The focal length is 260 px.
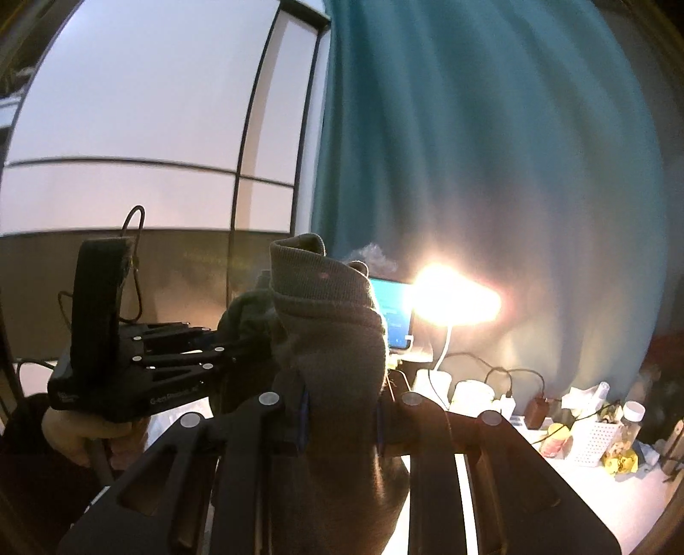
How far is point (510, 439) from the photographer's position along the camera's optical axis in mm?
52

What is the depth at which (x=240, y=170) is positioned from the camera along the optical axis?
1.778ft

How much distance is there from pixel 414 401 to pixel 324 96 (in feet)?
2.58

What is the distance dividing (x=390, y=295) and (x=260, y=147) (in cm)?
48.3

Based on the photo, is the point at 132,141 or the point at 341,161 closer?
the point at 132,141

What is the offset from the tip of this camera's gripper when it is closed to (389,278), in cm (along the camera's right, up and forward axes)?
(12.6, 4.0, 52.7)

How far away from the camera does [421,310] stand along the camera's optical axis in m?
0.59

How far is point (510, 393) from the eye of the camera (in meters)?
0.46

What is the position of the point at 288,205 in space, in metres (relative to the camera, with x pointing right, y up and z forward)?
(-0.136, 0.200, 0.680)

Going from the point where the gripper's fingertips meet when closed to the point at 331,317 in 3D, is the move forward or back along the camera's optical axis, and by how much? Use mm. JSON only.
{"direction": "back", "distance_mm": 34}

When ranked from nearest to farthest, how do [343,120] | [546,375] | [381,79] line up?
[546,375], [381,79], [343,120]

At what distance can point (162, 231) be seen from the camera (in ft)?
1.41

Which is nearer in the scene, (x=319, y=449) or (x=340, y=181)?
(x=319, y=449)

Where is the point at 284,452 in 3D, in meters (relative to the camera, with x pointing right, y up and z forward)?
(-0.017, -0.052, 0.066)

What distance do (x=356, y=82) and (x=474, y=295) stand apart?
0.65m

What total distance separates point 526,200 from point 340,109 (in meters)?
0.56

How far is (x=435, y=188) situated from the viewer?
1.770ft

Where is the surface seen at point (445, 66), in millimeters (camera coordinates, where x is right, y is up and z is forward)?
(255, 512, 439)

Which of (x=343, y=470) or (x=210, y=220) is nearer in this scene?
(x=343, y=470)

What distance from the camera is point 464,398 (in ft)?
1.59

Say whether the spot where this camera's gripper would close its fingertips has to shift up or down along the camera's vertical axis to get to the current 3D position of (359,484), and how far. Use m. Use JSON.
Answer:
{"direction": "down", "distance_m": 0.043}

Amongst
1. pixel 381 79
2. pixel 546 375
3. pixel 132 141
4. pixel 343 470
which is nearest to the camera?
pixel 343 470

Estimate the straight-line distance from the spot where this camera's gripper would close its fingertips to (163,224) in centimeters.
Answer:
47.8

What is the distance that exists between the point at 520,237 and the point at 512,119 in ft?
0.81

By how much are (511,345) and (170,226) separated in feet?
2.46

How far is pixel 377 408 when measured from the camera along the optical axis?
81mm

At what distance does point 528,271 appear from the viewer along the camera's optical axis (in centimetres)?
42.5
